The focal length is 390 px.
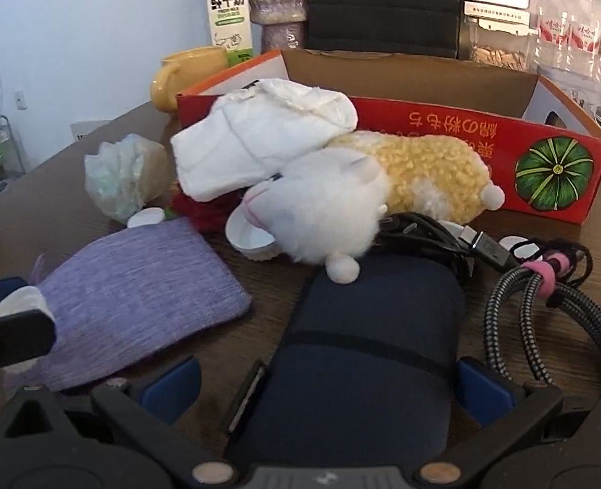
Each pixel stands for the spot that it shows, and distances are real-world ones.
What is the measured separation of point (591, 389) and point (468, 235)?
0.100 m

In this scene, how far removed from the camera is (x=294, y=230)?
166 millimetres

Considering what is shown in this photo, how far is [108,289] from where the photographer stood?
0.192 m

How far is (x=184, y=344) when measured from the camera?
0.180m

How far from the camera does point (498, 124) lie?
0.718 feet

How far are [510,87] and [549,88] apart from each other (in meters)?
0.061

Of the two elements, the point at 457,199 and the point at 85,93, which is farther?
the point at 85,93

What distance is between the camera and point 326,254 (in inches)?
6.55

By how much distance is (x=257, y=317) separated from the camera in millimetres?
191

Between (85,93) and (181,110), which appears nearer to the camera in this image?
(181,110)

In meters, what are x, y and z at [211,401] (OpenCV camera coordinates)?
(-0.039, 0.067, 0.155)

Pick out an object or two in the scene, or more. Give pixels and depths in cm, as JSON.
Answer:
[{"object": "red cardboard box", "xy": [483, 136], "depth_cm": 22.9}, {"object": "navy case", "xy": [358, 350], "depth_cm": 13.4}]

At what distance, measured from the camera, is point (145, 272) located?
0.660ft

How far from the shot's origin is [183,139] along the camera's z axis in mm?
243

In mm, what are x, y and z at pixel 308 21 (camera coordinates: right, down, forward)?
(8, -402, 618)

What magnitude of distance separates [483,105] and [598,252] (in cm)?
26.3

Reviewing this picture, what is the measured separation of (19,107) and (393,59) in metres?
1.625

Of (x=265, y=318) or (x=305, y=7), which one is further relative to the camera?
(x=305, y=7)
